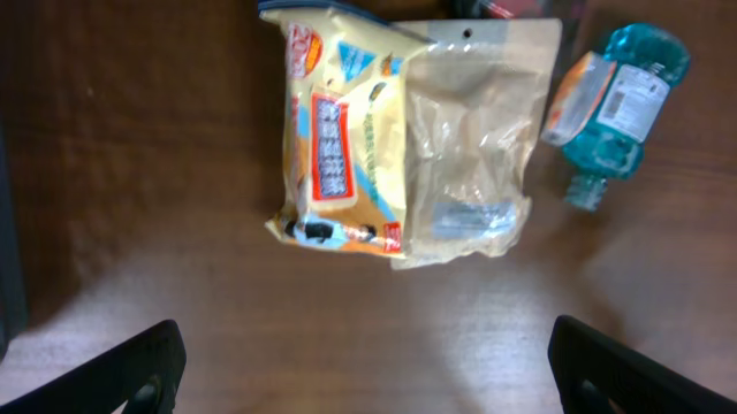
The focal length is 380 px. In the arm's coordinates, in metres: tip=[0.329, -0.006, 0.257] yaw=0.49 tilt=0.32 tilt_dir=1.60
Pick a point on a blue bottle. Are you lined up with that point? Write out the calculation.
Blue bottle: pixel (648, 55)
Going straight down, the gripper lands at: (330, 203)
Gap right in the image ≈ 0.294 m
Gap up in the image ≈ 0.133 m
Image right, in the arm's axes = (cos(yaw), sin(yaw)) = (cos(0.49), sin(0.49)) = (0.882, 0.471)
Image up, in the arm's axes = (-sin(yaw), cos(yaw)) = (-0.471, 0.882)
Move = gap right × image right + gap up × image up = 0.294 × (0.882, 0.471) + 0.133 × (-0.471, 0.882) = (0.197, 0.256) m
Target = tip + move = (0.329, -0.006) + (0.197, 0.256) = (0.526, 0.250) m
Distance to move = √(0.197² + 0.256²) = 0.323 m
Lined up (within 0.02 m)? 0.323 ≥ 0.02, so no
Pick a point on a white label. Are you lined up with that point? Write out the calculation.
White label: pixel (638, 92)
Going straight down, the gripper lands at: (330, 203)
Gap right in the image ≈ 0.289 m
Gap up in the image ≈ 0.101 m
Image right, in the arm's axes = (cos(yaw), sin(yaw)) = (cos(0.49), sin(0.49)) = (0.882, 0.471)
Image up, in the arm's axes = (-sin(yaw), cos(yaw)) = (-0.471, 0.882)
Move = gap right × image right + gap up × image up = 0.289 × (0.882, 0.471) + 0.101 × (-0.471, 0.882) = (0.207, 0.225) m
Target = tip + move = (0.329, -0.006) + (0.207, 0.225) = (0.536, 0.219) m
Distance to move = √(0.207² + 0.225²) = 0.306 m
Lined up (within 0.02 m)? 0.306 ≥ 0.02, so no
